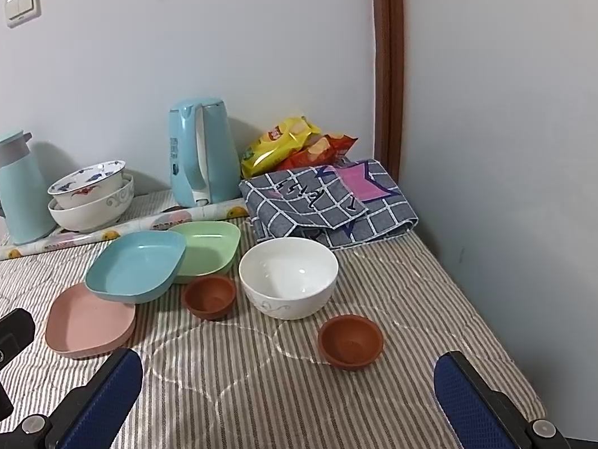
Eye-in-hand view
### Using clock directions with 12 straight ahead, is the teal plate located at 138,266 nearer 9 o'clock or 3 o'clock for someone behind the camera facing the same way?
9 o'clock

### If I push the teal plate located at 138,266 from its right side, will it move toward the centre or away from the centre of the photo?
away from the centre

